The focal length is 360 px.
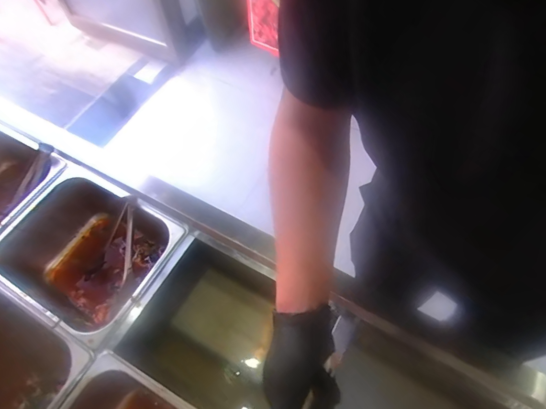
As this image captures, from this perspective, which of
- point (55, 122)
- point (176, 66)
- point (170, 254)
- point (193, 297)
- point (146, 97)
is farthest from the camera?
point (176, 66)

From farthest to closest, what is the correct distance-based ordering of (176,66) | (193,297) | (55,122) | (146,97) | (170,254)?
(176,66)
(146,97)
(55,122)
(193,297)
(170,254)

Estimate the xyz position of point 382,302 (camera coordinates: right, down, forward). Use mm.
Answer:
(273, 245, 908)

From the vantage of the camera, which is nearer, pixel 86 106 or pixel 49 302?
pixel 49 302

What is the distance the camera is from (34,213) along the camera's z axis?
2.265 ft

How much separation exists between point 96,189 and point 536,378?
0.872 meters

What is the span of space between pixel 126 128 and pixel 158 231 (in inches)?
51.98

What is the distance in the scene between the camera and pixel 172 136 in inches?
90.62

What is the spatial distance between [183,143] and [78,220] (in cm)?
165.9

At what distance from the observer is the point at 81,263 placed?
2.661ft

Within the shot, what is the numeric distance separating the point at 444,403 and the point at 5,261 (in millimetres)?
852

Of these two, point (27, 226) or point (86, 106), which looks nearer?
point (27, 226)

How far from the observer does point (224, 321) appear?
701mm

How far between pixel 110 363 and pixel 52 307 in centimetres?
23.7

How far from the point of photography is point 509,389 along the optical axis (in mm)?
547

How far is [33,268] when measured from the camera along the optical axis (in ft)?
2.357

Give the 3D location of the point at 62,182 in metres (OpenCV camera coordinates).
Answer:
(-0.430, -0.045, 0.721)

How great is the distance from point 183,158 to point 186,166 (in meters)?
0.054

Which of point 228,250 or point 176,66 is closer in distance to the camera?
point 228,250

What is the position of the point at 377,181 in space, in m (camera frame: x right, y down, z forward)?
(0.170, -0.037, 0.592)

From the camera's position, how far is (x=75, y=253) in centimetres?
80.0

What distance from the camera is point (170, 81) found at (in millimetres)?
2350

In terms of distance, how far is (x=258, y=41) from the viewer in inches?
79.71
